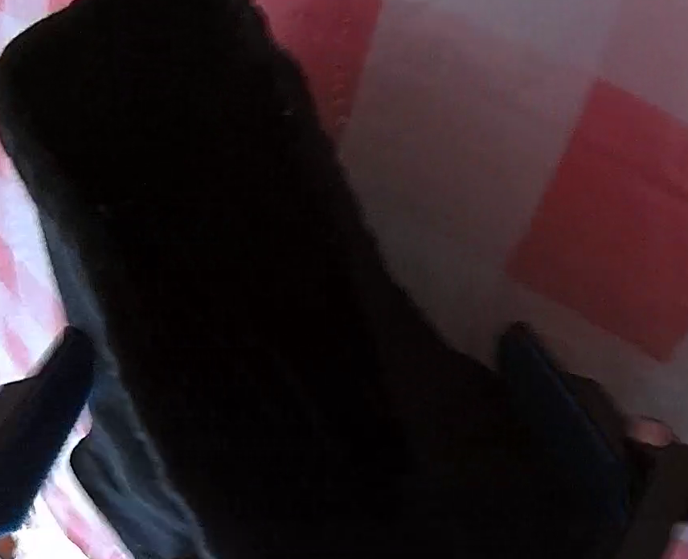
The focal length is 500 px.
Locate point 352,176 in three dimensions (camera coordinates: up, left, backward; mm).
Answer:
(25, -2, -118)

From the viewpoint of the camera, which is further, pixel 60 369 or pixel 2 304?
pixel 2 304

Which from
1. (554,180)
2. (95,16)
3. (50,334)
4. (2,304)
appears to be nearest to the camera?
(95,16)

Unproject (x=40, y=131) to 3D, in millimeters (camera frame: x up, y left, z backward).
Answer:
(25, 54, -74)

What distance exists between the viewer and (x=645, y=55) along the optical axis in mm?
73

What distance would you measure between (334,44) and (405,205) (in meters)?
0.041

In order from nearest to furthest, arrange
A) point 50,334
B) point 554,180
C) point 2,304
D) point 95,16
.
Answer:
point 95,16 < point 554,180 < point 50,334 < point 2,304

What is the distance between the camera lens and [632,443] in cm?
7.2

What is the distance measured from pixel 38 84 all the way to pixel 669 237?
0.126m

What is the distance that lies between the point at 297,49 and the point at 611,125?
0.074 meters

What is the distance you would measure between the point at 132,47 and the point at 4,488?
0.081 m

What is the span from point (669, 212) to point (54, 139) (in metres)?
0.119

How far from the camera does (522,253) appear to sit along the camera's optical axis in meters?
0.104

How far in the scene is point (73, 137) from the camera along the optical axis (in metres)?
0.077

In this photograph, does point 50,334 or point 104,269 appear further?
point 50,334

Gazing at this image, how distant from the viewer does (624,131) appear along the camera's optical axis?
0.082 meters

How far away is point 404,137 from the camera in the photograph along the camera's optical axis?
0.350 ft

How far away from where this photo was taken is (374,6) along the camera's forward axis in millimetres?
96

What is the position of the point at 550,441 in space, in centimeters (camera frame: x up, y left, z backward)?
(-3.4, -4.1, -9.1)

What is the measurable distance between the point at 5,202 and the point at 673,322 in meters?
0.313

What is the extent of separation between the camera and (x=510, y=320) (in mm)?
113

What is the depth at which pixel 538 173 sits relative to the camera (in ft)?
0.312

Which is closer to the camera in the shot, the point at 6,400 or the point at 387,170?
the point at 6,400
